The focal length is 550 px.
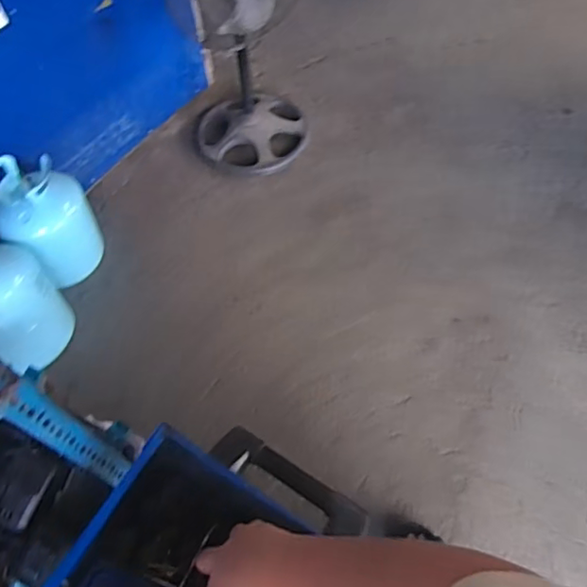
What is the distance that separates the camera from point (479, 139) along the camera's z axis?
74.33 inches

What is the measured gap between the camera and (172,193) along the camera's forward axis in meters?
1.79

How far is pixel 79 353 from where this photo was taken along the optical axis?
1.50 m

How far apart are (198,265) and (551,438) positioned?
3.404ft

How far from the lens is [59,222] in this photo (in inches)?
56.35

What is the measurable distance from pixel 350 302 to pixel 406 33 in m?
1.32

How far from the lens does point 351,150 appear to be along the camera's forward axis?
6.059 ft

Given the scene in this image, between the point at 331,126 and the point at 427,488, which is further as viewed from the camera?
the point at 331,126

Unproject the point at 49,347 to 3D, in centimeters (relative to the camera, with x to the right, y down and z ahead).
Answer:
(-63.1, 13.1, 144.9)

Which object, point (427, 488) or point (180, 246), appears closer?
point (427, 488)

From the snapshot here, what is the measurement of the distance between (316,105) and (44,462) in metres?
1.45

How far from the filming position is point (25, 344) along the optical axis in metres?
1.37

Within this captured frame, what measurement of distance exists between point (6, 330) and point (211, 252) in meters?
0.61

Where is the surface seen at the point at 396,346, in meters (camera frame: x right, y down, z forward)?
(0.274, 0.132, 1.524)

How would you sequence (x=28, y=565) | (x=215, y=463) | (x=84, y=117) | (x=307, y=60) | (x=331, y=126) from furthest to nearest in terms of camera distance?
(x=307, y=60) > (x=331, y=126) > (x=84, y=117) > (x=28, y=565) > (x=215, y=463)

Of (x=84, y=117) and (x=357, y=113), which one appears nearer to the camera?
(x=84, y=117)

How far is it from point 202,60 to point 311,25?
532mm

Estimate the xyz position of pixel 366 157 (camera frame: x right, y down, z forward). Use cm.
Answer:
(24.7, -47.0, 184.1)

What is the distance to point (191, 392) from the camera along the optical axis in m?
1.48

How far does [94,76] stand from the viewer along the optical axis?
1.54 metres

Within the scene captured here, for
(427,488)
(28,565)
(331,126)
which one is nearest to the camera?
(28,565)

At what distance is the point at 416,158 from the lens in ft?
6.05

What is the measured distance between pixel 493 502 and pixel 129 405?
89.5 cm
